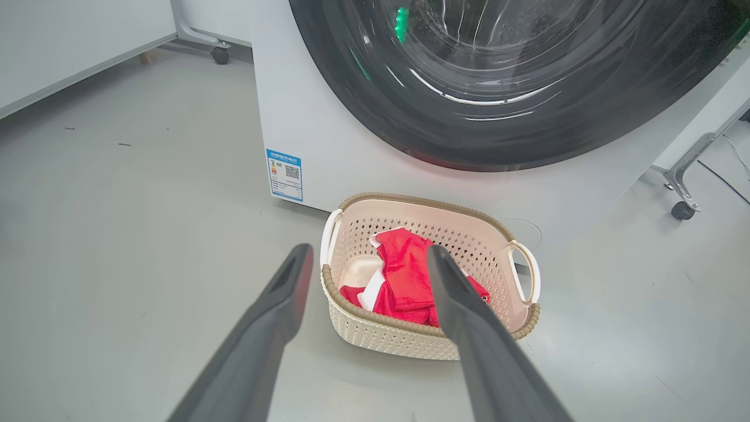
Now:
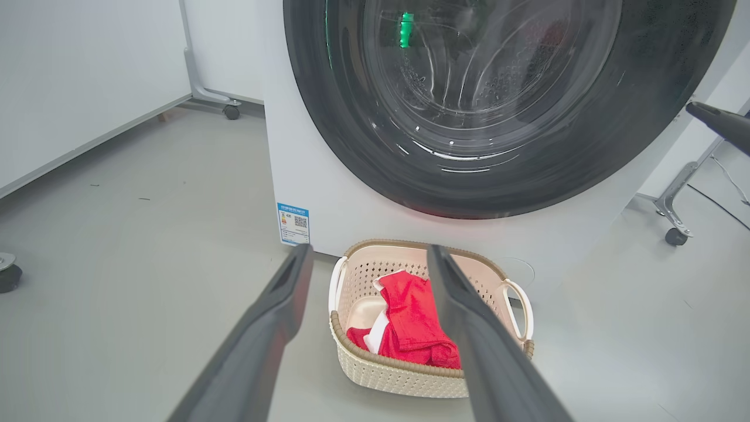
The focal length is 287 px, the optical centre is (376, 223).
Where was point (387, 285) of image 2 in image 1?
[384, 241]
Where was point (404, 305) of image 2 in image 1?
[401, 263]
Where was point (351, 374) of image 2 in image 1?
[343, 333]
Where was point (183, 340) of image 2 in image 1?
[163, 292]
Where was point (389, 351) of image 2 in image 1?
[384, 309]
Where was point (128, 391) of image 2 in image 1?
[103, 343]
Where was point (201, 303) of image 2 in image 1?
[183, 254]
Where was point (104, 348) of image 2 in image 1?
[77, 298]
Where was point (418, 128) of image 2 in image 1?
[428, 61]
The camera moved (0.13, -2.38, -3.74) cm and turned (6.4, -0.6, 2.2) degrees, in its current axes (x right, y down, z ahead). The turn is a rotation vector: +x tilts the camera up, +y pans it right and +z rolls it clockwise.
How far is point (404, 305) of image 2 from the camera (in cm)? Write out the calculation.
Match in image 1: (401, 263)
Lens distortion: small
Without the rotation = (401, 263) rotated by (-6.4, 0.6, -2.2) degrees = (407, 295)
Shift in y = 295 − 305 = -10 px
Pixels from centre = 295 − 223 = 72 px
Depth = (focal length × move down − pixels from centre × move ahead) ÷ shift = (287 × (-2.38) − 72 × (-3.74)) ÷ (-10) = (-683.06 − (-269.28)) ÷ (-10) = -413.78 ÷ (-10) = 41.4 cm
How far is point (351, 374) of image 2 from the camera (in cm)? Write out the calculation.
Match in image 1: (343, 333)
Lens distortion: small
Without the rotation = (343, 333) rotated by (-6.4, 0.6, -2.2) degrees = (350, 373)
Shift in x = 350 − 351 = -1 px, too small to triangulate
Estimated depth ≈ 38.1 cm
